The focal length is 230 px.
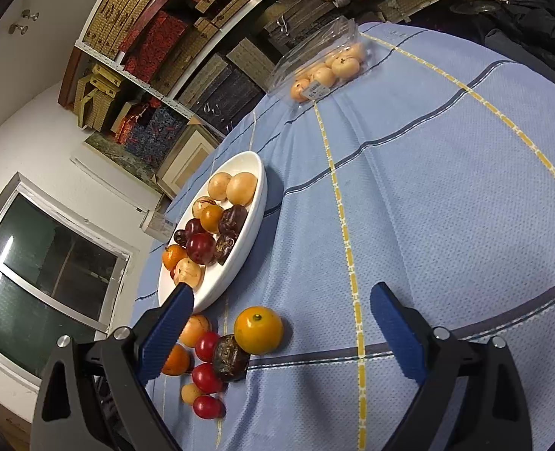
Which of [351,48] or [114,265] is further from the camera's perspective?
[114,265]

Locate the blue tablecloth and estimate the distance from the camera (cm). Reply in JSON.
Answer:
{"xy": [436, 199], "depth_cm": 12.5}

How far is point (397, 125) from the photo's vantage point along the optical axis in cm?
17.7

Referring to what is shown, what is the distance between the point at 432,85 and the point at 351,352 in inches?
9.48

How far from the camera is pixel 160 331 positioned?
0.079 metres

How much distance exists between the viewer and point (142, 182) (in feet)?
5.130

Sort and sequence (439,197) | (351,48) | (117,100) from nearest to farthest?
(439,197) → (351,48) → (117,100)

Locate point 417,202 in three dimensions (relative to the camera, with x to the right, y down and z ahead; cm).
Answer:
(9.4, -1.5, 13.5)

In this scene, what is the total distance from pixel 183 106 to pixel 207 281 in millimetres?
1361

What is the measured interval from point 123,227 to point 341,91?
159.7 cm

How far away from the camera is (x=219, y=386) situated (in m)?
0.176

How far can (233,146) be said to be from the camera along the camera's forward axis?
20.62 inches

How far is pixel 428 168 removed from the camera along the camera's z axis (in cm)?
13.8

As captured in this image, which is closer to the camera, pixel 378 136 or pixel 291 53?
pixel 378 136

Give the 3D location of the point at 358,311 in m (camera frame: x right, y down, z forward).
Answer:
(0.051, 0.055, 0.135)

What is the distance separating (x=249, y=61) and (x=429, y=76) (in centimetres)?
121.1

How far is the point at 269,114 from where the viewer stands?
46.2cm

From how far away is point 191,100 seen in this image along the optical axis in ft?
4.002
